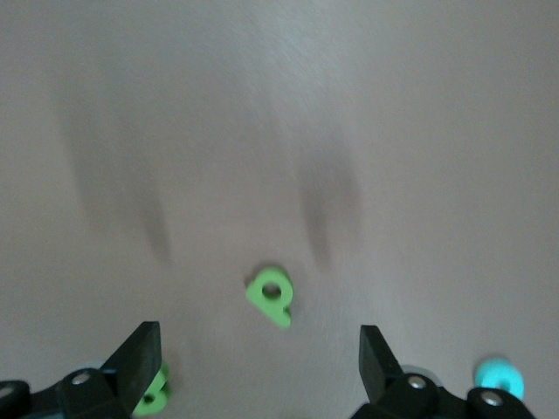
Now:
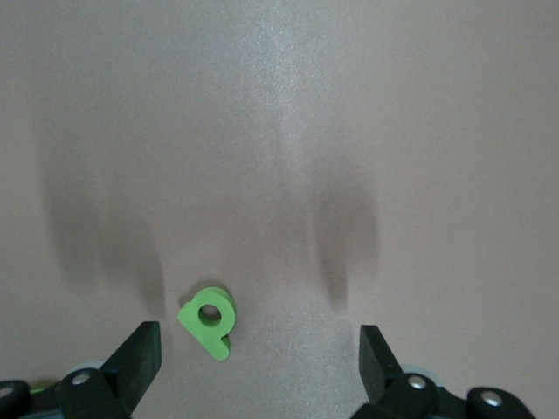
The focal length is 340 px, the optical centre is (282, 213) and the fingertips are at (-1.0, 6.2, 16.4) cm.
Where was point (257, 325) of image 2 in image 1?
[312, 295]
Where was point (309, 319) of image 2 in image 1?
[356, 286]
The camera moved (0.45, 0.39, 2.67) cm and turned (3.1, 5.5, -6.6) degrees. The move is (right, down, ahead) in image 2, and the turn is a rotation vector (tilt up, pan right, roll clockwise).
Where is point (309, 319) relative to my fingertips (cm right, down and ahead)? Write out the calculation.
Same point in image 1: (356, 286)
Lens distortion: small
Corrected for the turn = (356, 286) rotated by (-3.1, -5.5, 6.6) degrees = (313, 310)
Parallax in y = 310 - 319 = -9 px, too small to triangulate
Depth by eye ~ 17.1 cm
Right of the camera = (x - centre x) * depth / focal length = (309 - 282) * 17.1 / 340 = 1.4 cm
Down from the camera = (y - centre y) * depth / focal length = (319 - 213) * 17.1 / 340 = 5.3 cm
Offset = (right, down, depth) - fingertips = (1.4, 5.3, 17.1) - (-1.0, 6.2, 16.4) = (2.4, -0.9, 0.7) cm
Between the fingers? maybe
